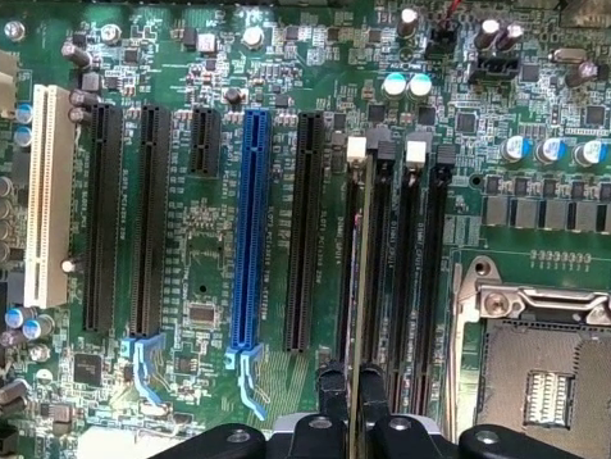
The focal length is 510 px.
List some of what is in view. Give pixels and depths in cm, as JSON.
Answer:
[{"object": "motherboard", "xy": [208, 262], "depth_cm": 20.1}, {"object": "ram", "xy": [355, 262], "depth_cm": 19.0}, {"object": "empty processor socket", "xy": [550, 377], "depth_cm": 18.5}]

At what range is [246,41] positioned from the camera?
198mm

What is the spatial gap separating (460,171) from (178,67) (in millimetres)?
117

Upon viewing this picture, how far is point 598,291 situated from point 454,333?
0.181ft

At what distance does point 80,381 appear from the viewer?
207 millimetres

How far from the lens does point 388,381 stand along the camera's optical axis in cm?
19.0

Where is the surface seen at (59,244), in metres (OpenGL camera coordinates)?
(-0.097, -0.006, -0.199)

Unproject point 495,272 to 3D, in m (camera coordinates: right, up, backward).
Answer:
(0.071, -0.016, -0.187)

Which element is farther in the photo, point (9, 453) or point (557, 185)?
point (9, 453)

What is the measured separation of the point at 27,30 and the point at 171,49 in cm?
6.2

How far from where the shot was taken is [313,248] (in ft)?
0.63

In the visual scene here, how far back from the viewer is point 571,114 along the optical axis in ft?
0.61

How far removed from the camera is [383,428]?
10.9 cm

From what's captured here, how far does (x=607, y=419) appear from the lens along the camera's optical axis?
7.19 inches

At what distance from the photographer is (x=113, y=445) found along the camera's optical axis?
0.653 ft

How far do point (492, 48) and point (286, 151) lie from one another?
0.09 m

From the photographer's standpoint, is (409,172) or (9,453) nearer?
(409,172)
